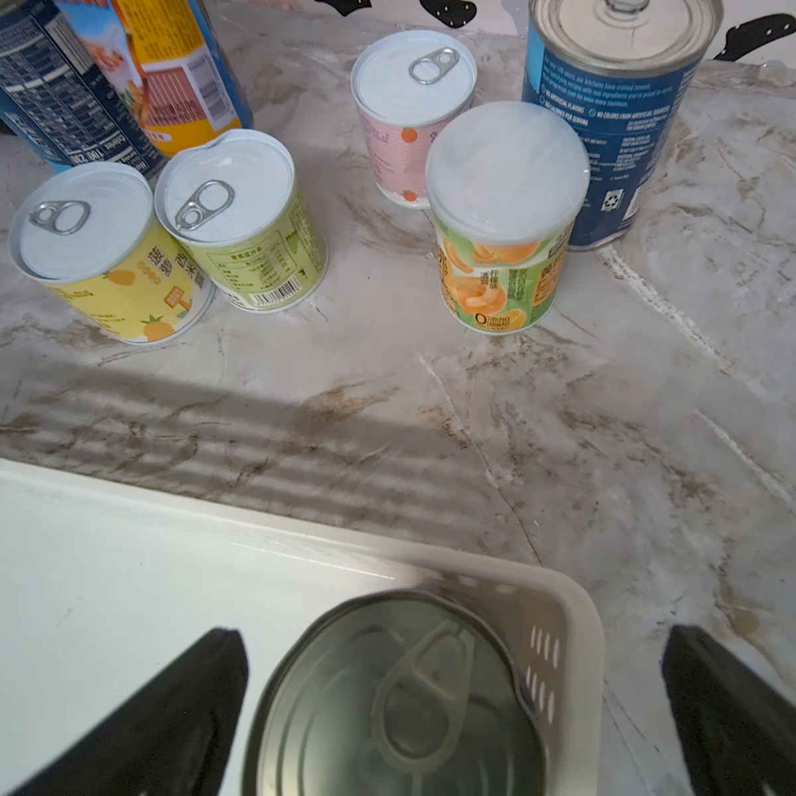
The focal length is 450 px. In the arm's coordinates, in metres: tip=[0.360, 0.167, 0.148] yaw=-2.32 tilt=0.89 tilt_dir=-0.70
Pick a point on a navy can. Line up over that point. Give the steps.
Navy can: at (615, 54)
Spot straight below the gripper: (466, 643)
Error right in the image ≈ 0.066 m
Error up in the image ≈ 0.217 m
Image right, in the arm's axes = (cos(yaw), sin(yaw)) = (cos(-2.32), sin(-2.32)) = (-0.681, -0.732)
Image up, in the arm's axes = (-sin(yaw), cos(yaw)) = (0.732, -0.681)
Move = error right × image right + error up × image up = 0.066 × (-0.681, -0.732) + 0.217 × (0.732, -0.681) = (0.114, -0.196) m
Target = tip + move = (0.360, 0.167) + (0.114, -0.196) = (0.474, -0.029) m
Length of the move = √(0.114² + (-0.196)²) = 0.227 m
Lined up before moving (within 0.02 m)? 0.227 ≥ 0.02, so no
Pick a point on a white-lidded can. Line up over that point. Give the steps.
White-lidded can: at (230, 203)
Spot straight below the gripper: (466, 643)
Error right in the image ≈ -0.127 m
Error up in the image ≈ 0.189 m
Image right, in the arm's axes = (cos(yaw), sin(yaw)) = (cos(-2.32), sin(-2.32)) = (-0.681, -0.732)
Image up, in the arm's axes = (-sin(yaw), cos(yaw)) = (0.732, -0.681)
Move = error right × image right + error up × image up = -0.127 × (-0.681, -0.732) + 0.189 × (0.732, -0.681) = (0.225, -0.036) m
Target = tip + move = (0.360, 0.167) + (0.225, -0.036) = (0.585, 0.131) m
Length of the move = √(0.225² + (-0.036)²) = 0.228 m
Lined up before moving (within 0.02 m)? 0.228 ≥ 0.02, so no
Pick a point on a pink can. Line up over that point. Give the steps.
Pink can: at (416, 70)
Spot straight below the gripper: (466, 643)
Error right in the image ≈ -0.033 m
Error up in the image ≈ 0.284 m
Image right, in the arm's axes = (cos(yaw), sin(yaw)) = (cos(-2.32), sin(-2.32)) = (-0.681, -0.732)
Image up, in the arm's axes = (-sin(yaw), cos(yaw)) = (0.732, -0.681)
Move = error right × image right + error up × image up = -0.033 × (-0.681, -0.732) + 0.284 × (0.732, -0.681) = (0.230, -0.169) m
Target = tip + move = (0.360, 0.167) + (0.230, -0.169) = (0.590, -0.002) m
Length of the move = √(0.230² + (-0.169)²) = 0.285 m
Lined up before moving (within 0.02 m)? 0.285 ≥ 0.02, so no
